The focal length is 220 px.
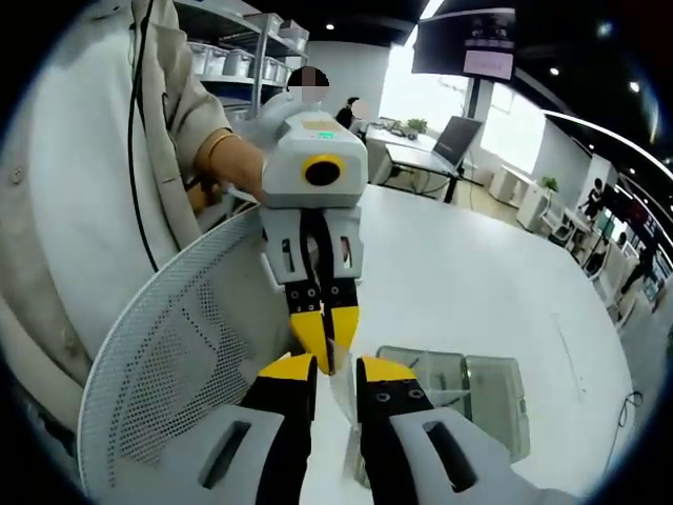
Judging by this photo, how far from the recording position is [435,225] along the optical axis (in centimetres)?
59.1

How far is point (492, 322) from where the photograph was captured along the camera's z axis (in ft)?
1.087

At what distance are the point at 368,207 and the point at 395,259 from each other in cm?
22.5

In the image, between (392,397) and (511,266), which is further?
(511,266)

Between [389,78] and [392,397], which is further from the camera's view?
[389,78]

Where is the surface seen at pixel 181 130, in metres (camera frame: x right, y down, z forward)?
(-0.233, -0.189, 0.231)

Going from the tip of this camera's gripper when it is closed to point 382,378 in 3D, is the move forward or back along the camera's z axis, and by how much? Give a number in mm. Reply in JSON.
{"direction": "back", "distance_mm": 42}

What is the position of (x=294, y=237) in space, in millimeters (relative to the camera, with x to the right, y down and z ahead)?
(-31, -15, 163)

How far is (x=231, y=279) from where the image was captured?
0.216 meters

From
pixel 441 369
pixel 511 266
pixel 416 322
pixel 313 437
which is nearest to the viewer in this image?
pixel 313 437

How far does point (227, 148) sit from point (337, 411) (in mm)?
346

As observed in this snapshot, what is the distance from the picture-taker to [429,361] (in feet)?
0.789

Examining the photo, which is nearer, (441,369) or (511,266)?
(441,369)

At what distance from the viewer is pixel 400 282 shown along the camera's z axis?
0.391m

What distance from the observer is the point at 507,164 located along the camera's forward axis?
359.7 centimetres

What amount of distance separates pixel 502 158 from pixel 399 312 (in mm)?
5353

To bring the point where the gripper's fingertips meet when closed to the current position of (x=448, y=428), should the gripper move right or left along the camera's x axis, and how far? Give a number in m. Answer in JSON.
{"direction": "right", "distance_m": 0.028}

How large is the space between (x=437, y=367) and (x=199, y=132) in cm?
47.2

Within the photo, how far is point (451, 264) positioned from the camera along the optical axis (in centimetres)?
45.4

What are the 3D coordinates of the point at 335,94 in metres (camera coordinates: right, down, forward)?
(-0.026, -3.417, 3.747)

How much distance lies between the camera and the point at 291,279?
5.99 inches

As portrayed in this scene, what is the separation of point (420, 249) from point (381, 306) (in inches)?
8.13

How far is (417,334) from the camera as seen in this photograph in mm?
307

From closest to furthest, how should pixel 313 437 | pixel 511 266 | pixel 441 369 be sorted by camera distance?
1. pixel 313 437
2. pixel 441 369
3. pixel 511 266

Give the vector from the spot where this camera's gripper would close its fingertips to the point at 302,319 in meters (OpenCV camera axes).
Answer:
(-0.027, -0.020, 0.018)

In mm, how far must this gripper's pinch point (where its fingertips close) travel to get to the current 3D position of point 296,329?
38

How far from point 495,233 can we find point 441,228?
269 millimetres
